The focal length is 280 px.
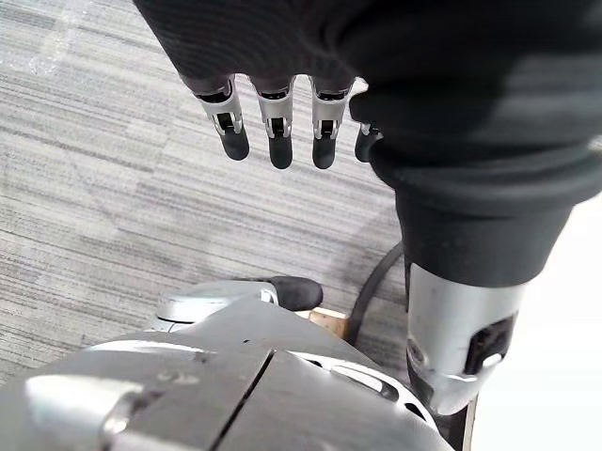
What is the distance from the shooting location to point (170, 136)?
1.984 ft

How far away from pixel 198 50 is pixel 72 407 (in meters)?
0.110

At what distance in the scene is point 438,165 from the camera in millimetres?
58

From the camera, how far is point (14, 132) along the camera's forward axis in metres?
0.579

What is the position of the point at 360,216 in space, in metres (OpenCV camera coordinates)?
(0.111, -0.037, 0.618)

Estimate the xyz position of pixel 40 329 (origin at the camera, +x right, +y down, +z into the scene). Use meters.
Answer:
(-0.489, 0.174, 0.514)

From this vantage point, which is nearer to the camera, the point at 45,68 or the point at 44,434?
the point at 44,434

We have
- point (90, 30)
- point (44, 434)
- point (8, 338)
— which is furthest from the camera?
point (90, 30)

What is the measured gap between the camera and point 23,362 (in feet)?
1.646

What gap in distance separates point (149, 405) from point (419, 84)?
110 millimetres

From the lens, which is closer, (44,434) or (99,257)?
(44,434)

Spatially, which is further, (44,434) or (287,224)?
(287,224)

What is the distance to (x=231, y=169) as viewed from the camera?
60.4 cm

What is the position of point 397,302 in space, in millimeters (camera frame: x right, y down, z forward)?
(181, 142, 589)

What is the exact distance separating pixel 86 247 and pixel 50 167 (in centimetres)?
18.6

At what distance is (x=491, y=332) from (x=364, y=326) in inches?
20.58

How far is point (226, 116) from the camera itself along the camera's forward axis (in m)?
0.147

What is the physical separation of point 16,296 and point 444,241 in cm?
74.1

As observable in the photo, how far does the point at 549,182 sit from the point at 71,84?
2.779 ft

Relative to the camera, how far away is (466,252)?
0.067m

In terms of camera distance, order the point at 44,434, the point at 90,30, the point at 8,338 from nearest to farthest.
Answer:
the point at 44,434
the point at 8,338
the point at 90,30

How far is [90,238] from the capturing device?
0.550 metres

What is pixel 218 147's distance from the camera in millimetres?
611
